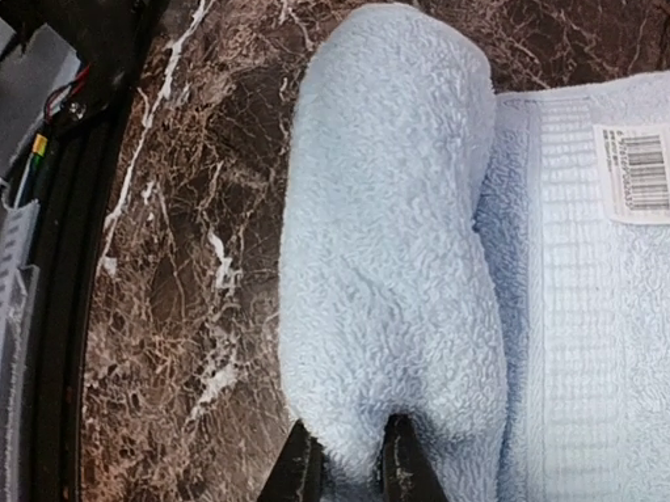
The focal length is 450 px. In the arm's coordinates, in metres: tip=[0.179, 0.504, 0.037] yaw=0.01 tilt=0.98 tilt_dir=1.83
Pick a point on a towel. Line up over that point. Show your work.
Towel: at (392, 325)
Spot straight below the gripper: (351, 437)
Error right in the picture ≈ 0.015 m
Error up in the picture ≈ 0.022 m
Picture right, in the arm's axes = (cos(yaw), sin(yaw)) = (cos(0.01), sin(0.01)) = (1.000, 0.010)
Picture up, in the arm's axes = (-sin(yaw), cos(yaw)) = (-0.010, 1.000)
Move = error right · picture right + error up · picture up = 0.015 · (1.000, 0.010) + 0.022 · (-0.010, 1.000) = (0.015, 0.022) m
Goal = tip + move = (0.179, 0.504) + (0.015, 0.022) = (0.194, 0.526) m
Length of the move = √(0.015² + 0.022²) = 0.027 m
Lined up to begin with (within 0.02 m)? 0.027 ≥ 0.02, so no
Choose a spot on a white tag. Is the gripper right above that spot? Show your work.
White tag: at (666, 174)
Spot straight below the gripper: (351, 437)
Error right in the picture ≈ 0.092 m
Error up in the picture ≈ 0.062 m
Picture right, in the arm's axes = (cos(yaw), sin(yaw)) = (cos(0.01), sin(0.01)) = (1.000, 0.010)
Picture up, in the arm's axes = (-sin(yaw), cos(yaw)) = (-0.010, 1.000)
Move = error right · picture right + error up · picture up = 0.092 · (1.000, 0.010) + 0.062 · (-0.010, 1.000) = (0.091, 0.063) m
Goal = tip + move = (0.179, 0.504) + (0.091, 0.063) = (0.270, 0.567) m
Length of the move = √(0.091² + 0.063²) = 0.111 m
Lined up (within 0.02 m)? 0.111 ≥ 0.02, so no
